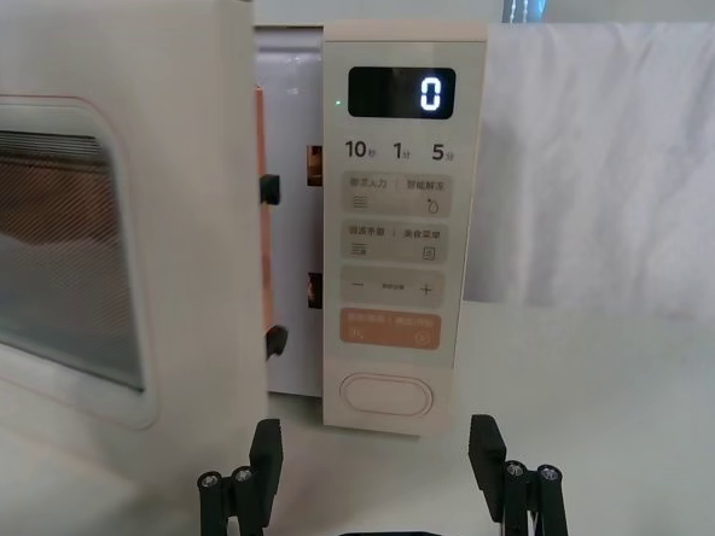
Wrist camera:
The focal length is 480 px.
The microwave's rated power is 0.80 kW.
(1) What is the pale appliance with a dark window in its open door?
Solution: It is a microwave oven.
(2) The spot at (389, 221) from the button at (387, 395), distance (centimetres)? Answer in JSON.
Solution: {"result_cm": 11.0}
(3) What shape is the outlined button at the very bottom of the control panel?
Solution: Oval
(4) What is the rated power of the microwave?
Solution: 0.80 kW
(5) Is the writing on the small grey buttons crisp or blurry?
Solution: The writing on the small grey buttons is somewhat blurry.
